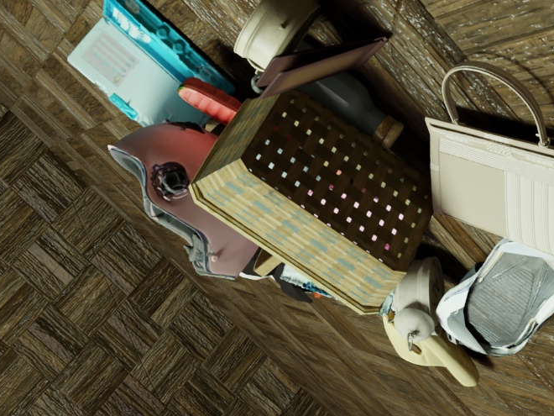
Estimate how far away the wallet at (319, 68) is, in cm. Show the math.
Edges: (254, 83), (389, 37)
Physical size ≈ 13.8 cm
Apparent size = √((389 - 254)² + (83 - 37)²) = 143 px
Focal length ≈ 770 px
Depth = focal length · physical size / apparent size = 770 · 13.8 / 143 = 74.3 cm
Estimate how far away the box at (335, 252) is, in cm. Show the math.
Edges: (268, 239), (419, 239)
Physical size ≈ 20.7 cm
Apparent size = 419 - 268 = 151 px
Depth = focal length · physical size / apparent size = 770 · 20.7 / 151 = 105.6 cm
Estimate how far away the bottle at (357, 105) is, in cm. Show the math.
Edges: (301, 86), (391, 146)
Physical size ≈ 11.8 cm
Apparent size = √((391 - 301)² + (146 - 86)²) = 108 px
Depth = focal length · physical size / apparent size = 770 · 11.8 / 108 = 84.1 cm
